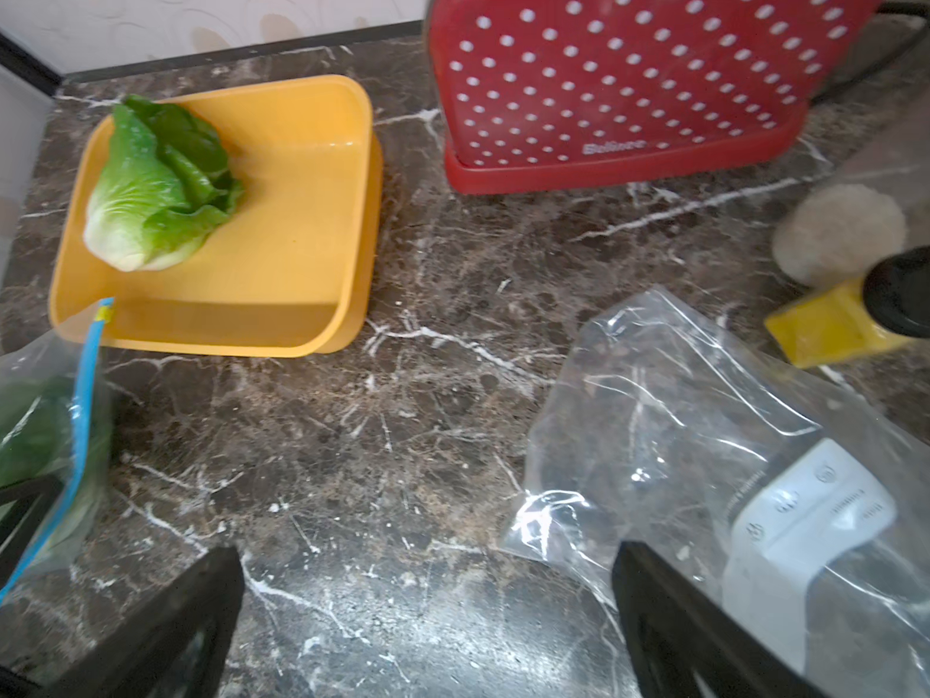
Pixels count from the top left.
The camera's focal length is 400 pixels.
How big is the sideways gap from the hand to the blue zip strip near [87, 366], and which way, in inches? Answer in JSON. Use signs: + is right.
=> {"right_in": -12.6}
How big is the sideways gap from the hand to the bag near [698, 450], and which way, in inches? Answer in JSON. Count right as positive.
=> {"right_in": 8.1}
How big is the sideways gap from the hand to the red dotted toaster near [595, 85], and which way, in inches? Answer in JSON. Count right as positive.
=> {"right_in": 4.2}
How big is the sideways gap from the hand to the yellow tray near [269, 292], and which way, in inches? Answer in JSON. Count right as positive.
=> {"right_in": -6.8}
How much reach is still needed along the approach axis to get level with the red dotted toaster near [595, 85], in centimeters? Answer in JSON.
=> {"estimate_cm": 23.4}
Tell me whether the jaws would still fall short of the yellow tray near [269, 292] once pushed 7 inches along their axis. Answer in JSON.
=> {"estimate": true}
